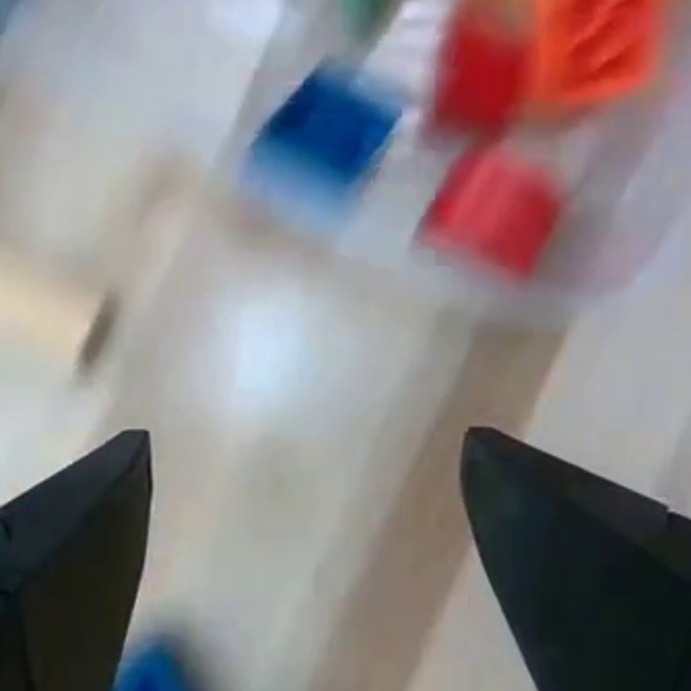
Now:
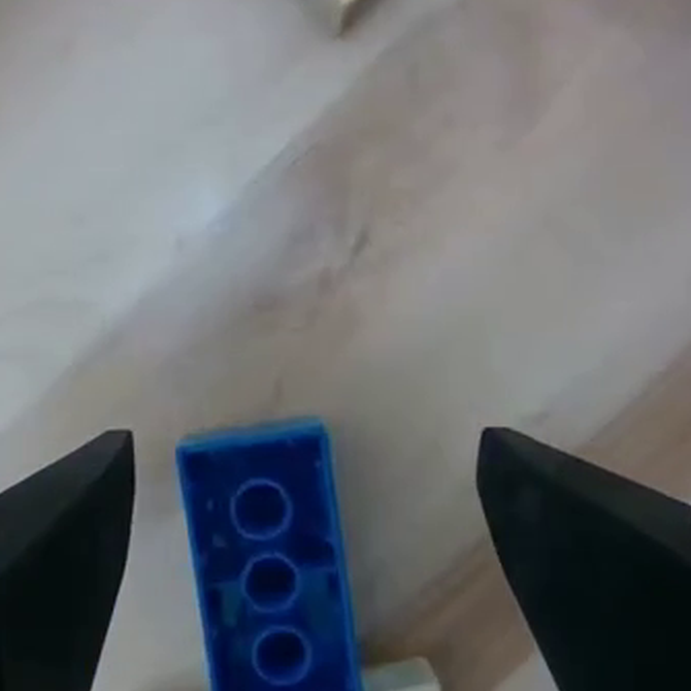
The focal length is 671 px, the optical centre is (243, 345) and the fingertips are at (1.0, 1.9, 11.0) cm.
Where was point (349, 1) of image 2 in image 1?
[78, 354]
